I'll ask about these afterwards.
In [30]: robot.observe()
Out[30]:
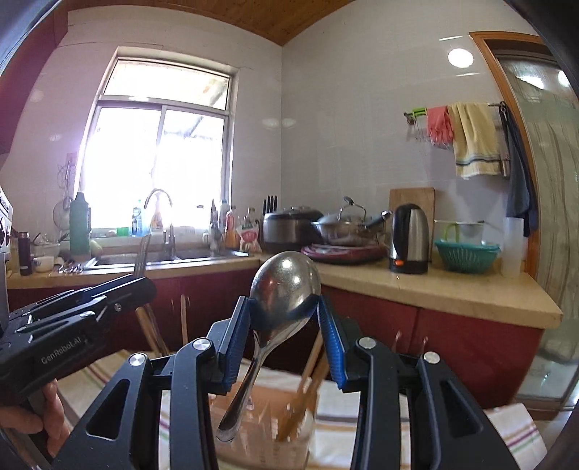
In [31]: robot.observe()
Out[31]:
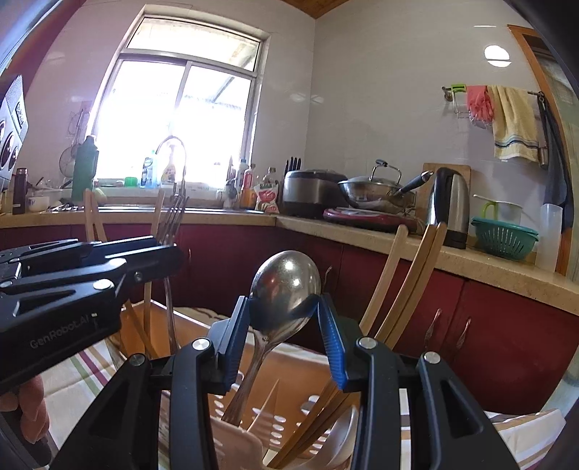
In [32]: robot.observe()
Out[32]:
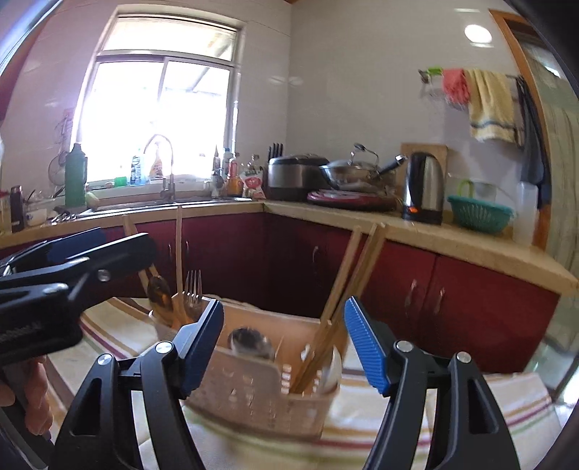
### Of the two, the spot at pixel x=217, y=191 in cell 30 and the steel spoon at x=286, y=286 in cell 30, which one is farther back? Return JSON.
{"result": "spot at pixel x=217, y=191 in cell 30"}

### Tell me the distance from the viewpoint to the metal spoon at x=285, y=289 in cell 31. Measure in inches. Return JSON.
{"result_in": 4.6}

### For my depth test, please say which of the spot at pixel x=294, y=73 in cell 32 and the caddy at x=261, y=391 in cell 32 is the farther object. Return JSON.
{"result": "spot at pixel x=294, y=73 in cell 32"}

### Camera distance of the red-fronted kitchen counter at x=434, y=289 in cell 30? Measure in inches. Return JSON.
{"result_in": 18.1}

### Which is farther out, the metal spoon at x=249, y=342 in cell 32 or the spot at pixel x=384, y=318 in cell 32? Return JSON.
{"result": "spot at pixel x=384, y=318 in cell 32"}

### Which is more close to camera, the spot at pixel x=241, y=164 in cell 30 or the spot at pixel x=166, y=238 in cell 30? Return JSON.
{"result": "spot at pixel x=166, y=238 in cell 30"}

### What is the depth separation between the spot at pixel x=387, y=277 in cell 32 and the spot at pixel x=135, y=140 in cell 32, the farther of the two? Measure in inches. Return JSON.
{"result_in": 19.9}

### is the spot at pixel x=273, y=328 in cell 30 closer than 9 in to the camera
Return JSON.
{"result": true}

